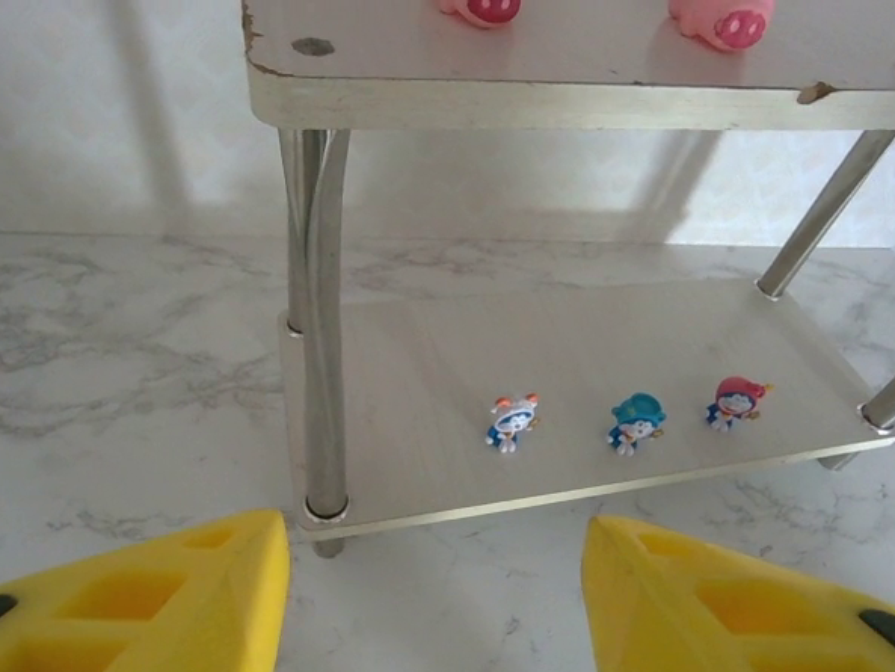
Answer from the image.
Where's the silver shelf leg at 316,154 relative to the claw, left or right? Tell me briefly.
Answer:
Looks like left.
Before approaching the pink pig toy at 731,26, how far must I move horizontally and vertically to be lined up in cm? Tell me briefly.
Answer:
Correction is 10.0 centimetres to the right and 7.3 centimetres up.
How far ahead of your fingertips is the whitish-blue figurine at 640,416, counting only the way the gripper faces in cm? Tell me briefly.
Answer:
27.2 centimetres along the approach axis.
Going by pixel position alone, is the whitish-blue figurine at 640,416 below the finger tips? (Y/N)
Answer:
N.
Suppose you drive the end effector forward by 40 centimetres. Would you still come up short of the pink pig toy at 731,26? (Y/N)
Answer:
N.
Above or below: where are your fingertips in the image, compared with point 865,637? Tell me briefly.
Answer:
In the image, the fingertips are above point 865,637.
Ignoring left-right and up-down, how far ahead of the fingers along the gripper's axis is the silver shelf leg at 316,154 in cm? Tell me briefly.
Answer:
12.5 centimetres from the fingertips.
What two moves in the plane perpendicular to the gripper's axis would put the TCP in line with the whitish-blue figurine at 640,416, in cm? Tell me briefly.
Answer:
You'd move 13.9 centimetres to the right and 16.4 centimetres down.
